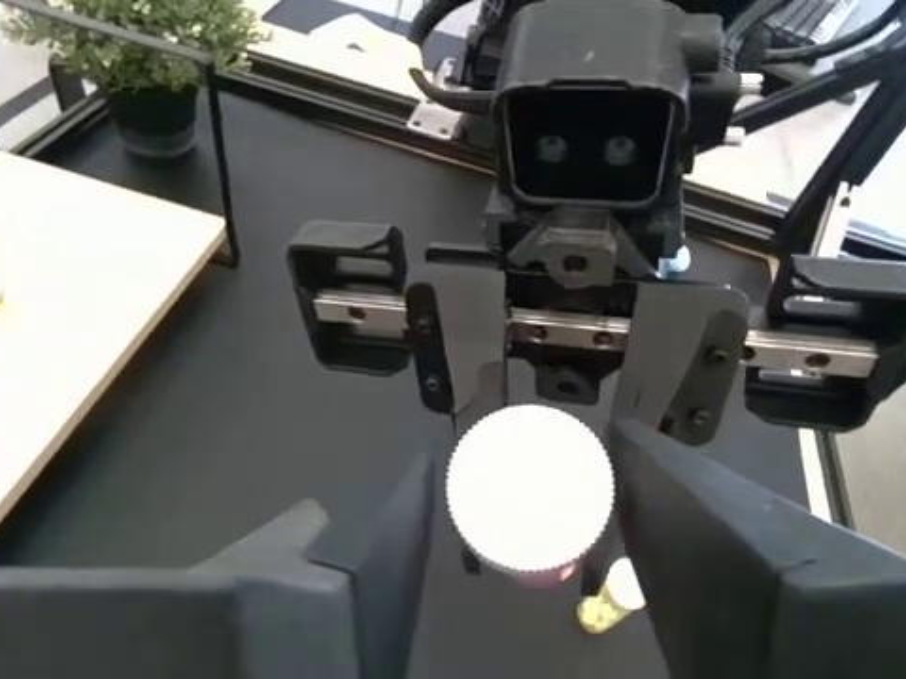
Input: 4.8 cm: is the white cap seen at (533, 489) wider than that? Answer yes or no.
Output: No.
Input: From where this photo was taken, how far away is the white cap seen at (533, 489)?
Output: 9.3 cm.
